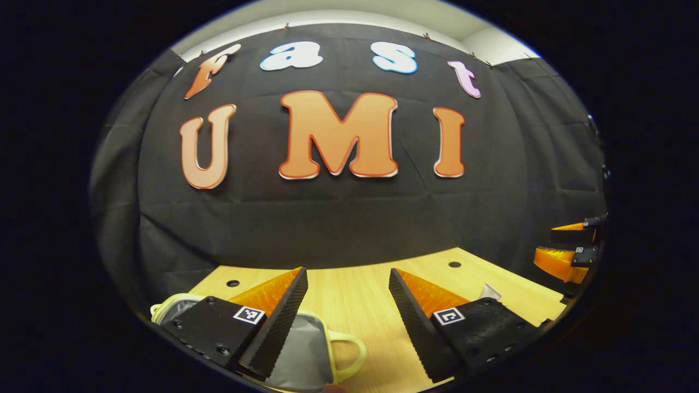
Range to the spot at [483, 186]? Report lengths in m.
0.667

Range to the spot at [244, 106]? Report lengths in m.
0.433

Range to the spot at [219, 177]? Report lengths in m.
0.476

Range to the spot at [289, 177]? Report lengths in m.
0.523

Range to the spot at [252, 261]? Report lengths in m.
0.590

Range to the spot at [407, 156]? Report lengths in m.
0.569

